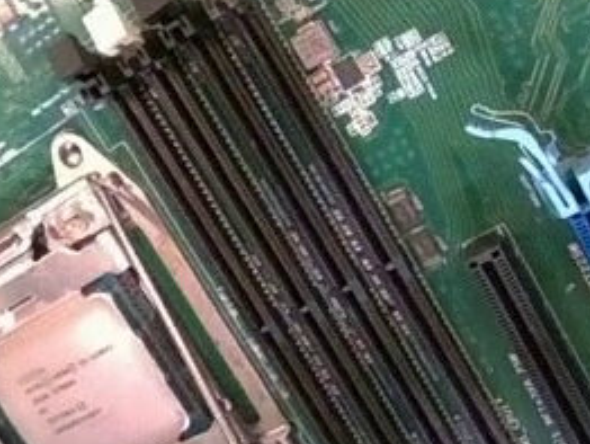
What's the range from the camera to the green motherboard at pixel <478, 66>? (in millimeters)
about 176 mm

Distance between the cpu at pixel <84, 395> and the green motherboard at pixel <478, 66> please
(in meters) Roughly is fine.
about 0.11 m

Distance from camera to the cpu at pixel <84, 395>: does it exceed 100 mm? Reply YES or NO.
YES

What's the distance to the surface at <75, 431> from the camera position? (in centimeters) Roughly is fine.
about 21 cm

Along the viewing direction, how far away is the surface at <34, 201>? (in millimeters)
about 200 mm

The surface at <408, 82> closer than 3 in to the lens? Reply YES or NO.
NO

